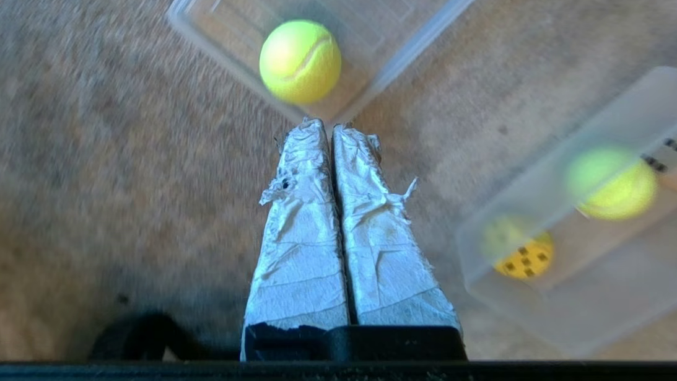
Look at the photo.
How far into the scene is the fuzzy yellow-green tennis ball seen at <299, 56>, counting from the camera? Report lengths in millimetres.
It's about 294mm away.
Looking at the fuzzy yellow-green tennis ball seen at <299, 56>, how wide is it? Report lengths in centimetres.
roughly 6cm
